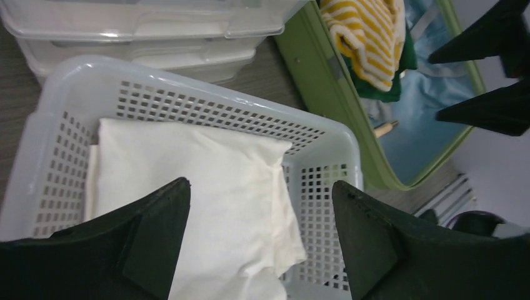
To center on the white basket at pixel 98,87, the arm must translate left.
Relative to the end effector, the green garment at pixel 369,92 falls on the right.
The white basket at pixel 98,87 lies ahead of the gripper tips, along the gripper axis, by 11.8 centimetres.
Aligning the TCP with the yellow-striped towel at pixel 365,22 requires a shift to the right.
